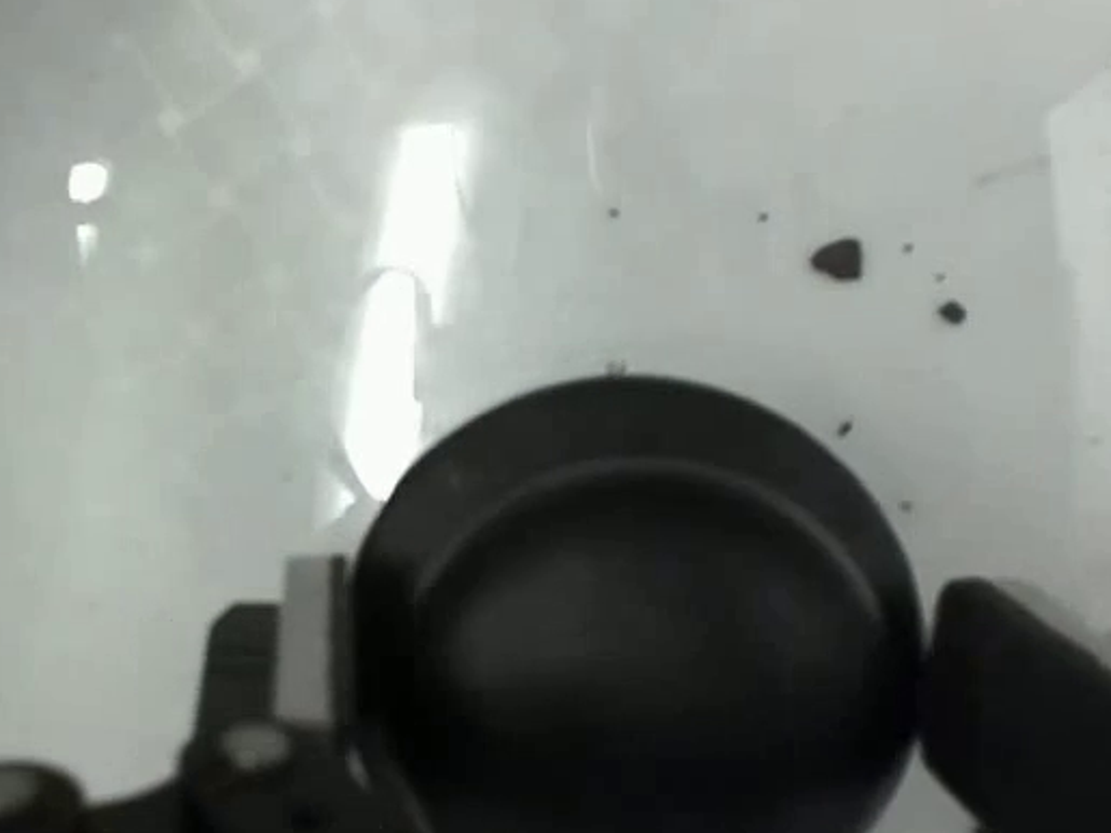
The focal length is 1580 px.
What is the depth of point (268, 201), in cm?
19.9
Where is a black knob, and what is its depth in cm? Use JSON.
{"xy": [646, 685], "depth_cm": 14.9}
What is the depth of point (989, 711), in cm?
14.8
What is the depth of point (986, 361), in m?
0.189
